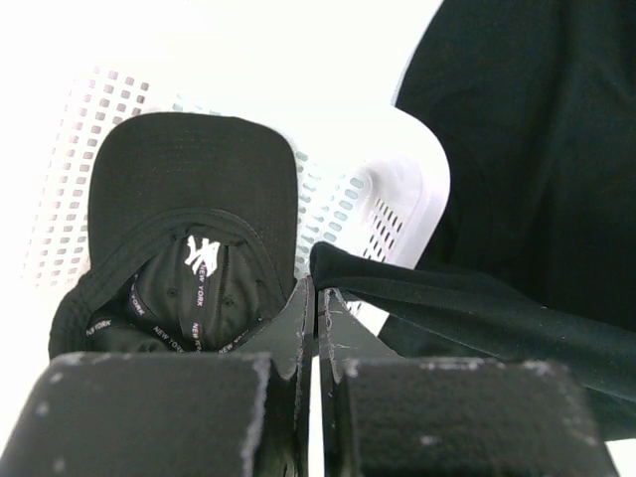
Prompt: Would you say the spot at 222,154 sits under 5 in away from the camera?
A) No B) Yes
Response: A

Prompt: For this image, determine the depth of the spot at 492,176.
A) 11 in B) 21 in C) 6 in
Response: A

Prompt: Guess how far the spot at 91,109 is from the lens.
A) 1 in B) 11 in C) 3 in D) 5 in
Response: B

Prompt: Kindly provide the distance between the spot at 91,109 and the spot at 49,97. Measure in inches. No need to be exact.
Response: 1 in

